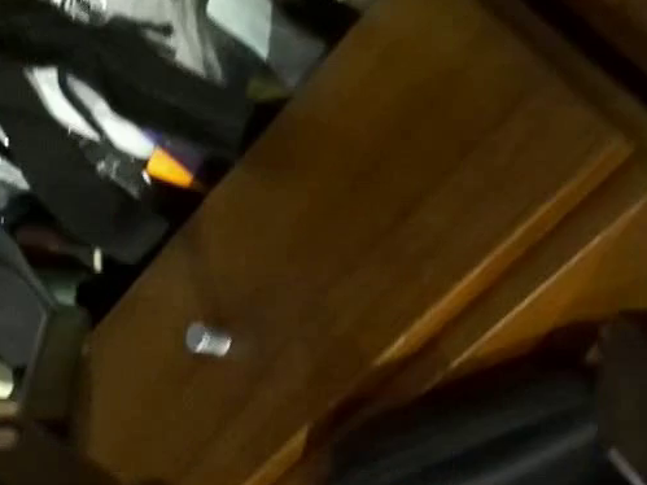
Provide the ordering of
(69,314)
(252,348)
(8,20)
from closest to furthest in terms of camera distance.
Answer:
(69,314) < (8,20) < (252,348)

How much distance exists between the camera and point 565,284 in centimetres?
35.9

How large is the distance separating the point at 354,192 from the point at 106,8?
0.401ft

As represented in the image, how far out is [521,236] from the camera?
1.129 feet

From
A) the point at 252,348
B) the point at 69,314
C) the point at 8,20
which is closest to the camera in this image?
the point at 69,314

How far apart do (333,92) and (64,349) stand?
282 mm

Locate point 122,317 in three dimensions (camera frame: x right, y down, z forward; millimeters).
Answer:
(-97, 36, 452)

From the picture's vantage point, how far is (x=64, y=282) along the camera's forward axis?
47.4 centimetres

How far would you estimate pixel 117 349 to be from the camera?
450 mm

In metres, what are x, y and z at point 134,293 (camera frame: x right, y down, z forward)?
(-0.091, 0.025, 0.451)

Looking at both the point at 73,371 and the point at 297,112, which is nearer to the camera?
the point at 73,371

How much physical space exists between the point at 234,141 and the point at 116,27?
85 mm

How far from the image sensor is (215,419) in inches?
15.92

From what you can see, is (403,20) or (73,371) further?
(403,20)

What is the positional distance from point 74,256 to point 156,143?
0.094 metres

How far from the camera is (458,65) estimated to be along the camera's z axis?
369 millimetres

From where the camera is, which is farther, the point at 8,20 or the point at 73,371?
the point at 8,20

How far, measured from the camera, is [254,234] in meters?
0.413

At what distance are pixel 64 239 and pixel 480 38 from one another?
237mm

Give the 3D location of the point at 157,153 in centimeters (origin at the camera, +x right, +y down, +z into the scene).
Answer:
(-7.7, -4.1, 43.2)

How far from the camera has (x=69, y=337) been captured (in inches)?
5.47

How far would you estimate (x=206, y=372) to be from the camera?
412mm

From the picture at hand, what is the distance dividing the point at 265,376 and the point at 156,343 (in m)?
0.068
